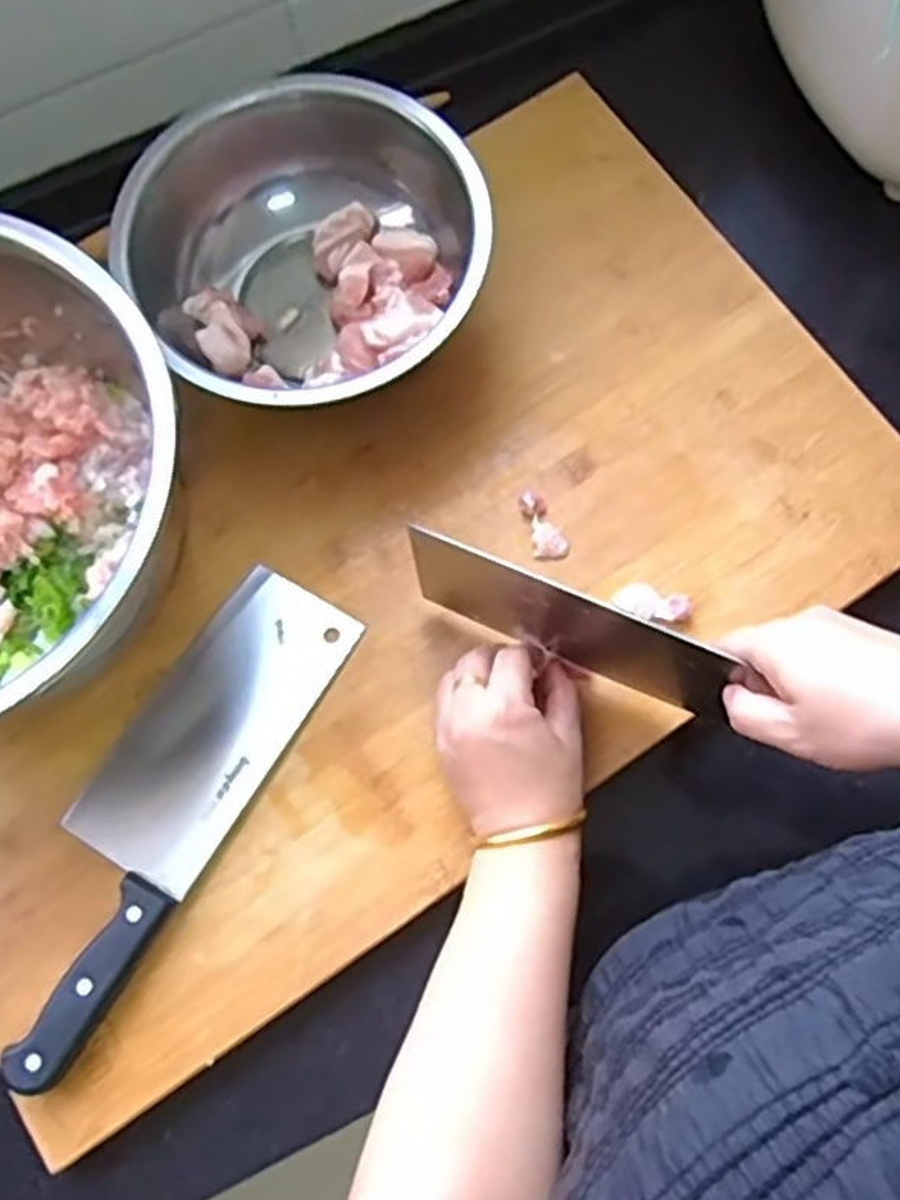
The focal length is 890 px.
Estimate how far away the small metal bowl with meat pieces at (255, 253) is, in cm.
52.2
